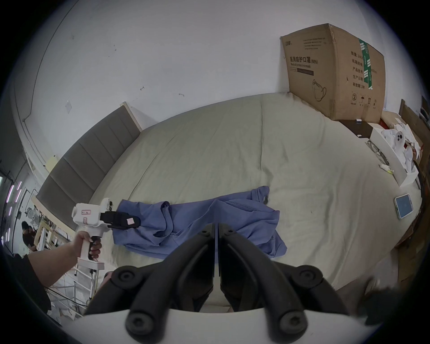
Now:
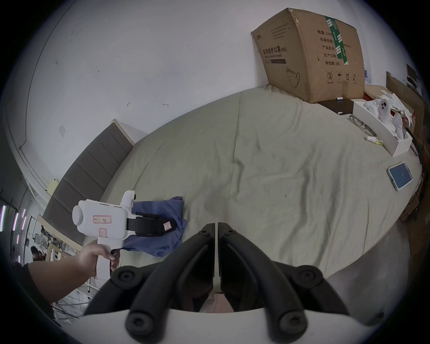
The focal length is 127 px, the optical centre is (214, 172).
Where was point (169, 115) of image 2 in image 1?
[183, 106]
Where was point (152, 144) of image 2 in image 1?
[163, 134]
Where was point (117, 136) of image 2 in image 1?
[125, 120]
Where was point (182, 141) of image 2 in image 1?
[199, 136]
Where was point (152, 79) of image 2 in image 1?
[171, 66]
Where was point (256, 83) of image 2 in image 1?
[277, 88]
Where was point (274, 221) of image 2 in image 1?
[301, 236]
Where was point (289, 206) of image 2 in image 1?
[314, 223]
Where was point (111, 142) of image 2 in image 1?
[118, 125]
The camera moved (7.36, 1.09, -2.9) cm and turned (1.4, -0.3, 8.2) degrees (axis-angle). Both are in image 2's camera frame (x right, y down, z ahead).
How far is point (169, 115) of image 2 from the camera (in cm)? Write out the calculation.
Match in image 1: (183, 106)
Lens distortion: too large to triangulate
Estimated depth ≈ 107.3 cm
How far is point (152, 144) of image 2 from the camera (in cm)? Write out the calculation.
Match in image 1: (163, 134)
Lens distortion: too large to triangulate
Estimated depth ≈ 83.3 cm
